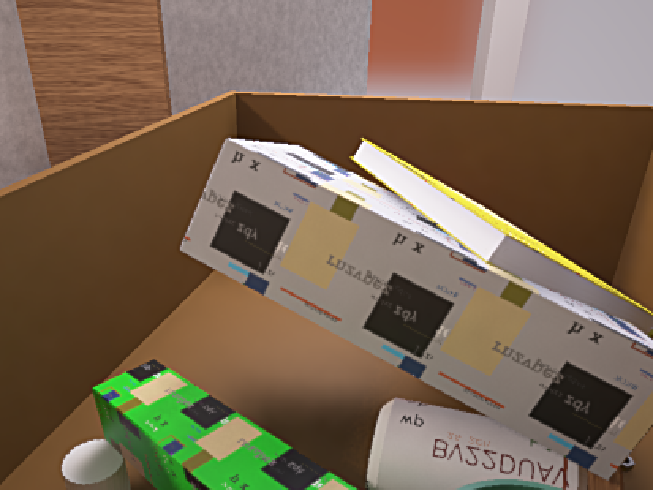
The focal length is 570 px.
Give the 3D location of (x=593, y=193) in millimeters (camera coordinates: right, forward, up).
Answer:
(235, 551, 44)

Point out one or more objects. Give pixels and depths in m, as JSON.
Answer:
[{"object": "cap", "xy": [95, 479], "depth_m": 0.293}, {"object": "book", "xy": [498, 242], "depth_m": 0.276}]

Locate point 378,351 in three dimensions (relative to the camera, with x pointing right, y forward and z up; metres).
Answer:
(0.024, 0.269, -0.050)

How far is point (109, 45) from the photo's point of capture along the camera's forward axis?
234.2cm

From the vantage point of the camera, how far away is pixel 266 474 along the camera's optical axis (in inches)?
9.37

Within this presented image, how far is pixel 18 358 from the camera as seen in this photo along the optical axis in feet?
1.072

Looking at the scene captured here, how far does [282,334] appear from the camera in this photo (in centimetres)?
48.8

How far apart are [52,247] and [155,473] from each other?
163 millimetres

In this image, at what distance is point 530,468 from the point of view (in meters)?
0.278

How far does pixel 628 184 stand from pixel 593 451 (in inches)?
13.56

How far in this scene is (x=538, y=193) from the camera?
22.14 inches

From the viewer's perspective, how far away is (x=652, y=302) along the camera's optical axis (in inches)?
17.71

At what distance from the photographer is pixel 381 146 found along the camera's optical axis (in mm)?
582
